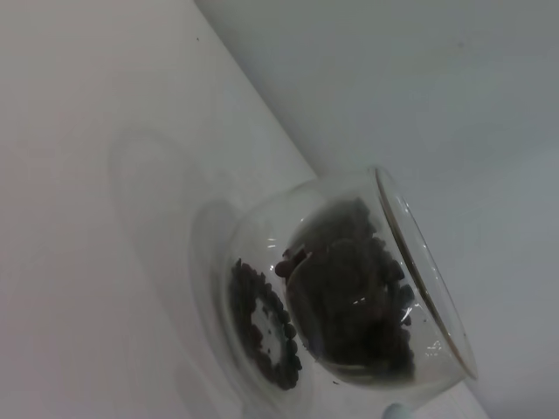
Okay, the point at <51, 143> versus the point at <17, 371>: which one's closer to the camera?

point at <17, 371>

Okay, the point at <103, 260> versus the point at <228, 361>: which one's closer to the camera?

point at <103, 260>

Okay, the point at <151, 88> versus the point at <13, 32>: which one's closer to the camera?

point at <13, 32>

